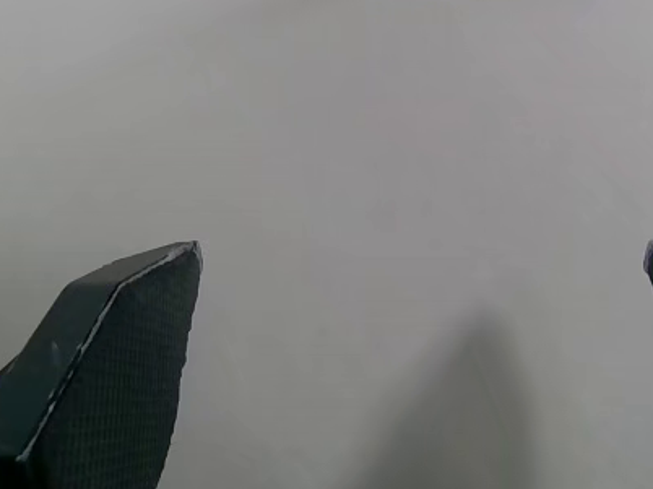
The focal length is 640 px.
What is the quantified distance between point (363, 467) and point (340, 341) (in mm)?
24

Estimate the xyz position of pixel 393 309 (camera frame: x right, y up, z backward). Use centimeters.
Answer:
(1.4, -1.3, -13.0)

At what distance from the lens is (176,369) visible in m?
0.09

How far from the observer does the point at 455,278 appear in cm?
13.2

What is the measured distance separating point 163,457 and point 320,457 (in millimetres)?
37

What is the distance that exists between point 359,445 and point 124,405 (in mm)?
54

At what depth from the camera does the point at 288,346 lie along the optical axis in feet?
0.41

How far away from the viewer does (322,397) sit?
0.12 metres

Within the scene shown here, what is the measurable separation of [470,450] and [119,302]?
0.07 meters

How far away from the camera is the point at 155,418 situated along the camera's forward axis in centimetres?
8.3

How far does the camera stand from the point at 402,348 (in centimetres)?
12.5

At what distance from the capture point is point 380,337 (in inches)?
4.99

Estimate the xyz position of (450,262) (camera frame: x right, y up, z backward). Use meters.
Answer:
(0.026, -0.004, -0.134)

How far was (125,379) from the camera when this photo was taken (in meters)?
0.07

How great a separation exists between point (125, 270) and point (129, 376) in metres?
0.01

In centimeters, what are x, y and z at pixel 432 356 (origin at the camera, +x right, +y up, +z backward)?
(2.1, -2.2, -12.4)

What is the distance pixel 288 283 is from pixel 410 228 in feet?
0.10

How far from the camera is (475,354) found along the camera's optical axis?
0.406 feet
